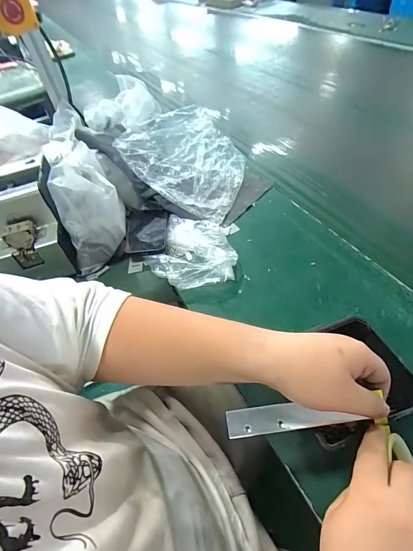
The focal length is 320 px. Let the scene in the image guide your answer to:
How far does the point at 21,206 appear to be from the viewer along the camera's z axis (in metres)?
0.53

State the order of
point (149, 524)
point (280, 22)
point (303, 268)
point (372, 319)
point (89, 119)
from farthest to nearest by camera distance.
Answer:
point (280, 22), point (89, 119), point (303, 268), point (372, 319), point (149, 524)

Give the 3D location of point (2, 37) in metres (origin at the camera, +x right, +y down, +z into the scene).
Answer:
(-1.110, -1.288, 1.816)

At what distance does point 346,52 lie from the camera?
51.35 inches

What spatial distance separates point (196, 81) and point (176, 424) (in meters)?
1.36

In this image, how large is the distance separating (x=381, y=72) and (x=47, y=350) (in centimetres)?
153.8

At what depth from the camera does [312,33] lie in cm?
162.6

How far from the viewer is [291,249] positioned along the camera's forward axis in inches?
21.86

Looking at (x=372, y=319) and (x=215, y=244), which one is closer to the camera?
(x=372, y=319)

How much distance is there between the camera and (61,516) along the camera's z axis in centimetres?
22.4

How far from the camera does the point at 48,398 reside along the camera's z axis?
259mm

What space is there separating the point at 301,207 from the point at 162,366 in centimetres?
45.3

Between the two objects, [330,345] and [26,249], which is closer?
[330,345]

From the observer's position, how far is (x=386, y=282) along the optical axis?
47.8cm

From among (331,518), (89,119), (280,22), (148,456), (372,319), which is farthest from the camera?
(280,22)

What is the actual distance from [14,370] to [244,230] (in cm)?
45.2

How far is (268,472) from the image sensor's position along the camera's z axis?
0.52m

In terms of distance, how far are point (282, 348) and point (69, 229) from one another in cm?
43.0

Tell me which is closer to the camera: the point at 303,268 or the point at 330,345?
the point at 330,345

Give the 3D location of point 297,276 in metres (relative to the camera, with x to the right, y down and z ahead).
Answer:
(0.142, 0.003, 0.511)

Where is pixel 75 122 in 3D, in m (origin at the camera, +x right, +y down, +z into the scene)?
(-0.307, -0.356, 0.774)

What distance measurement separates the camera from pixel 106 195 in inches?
21.70

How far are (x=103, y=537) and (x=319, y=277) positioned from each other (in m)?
0.42
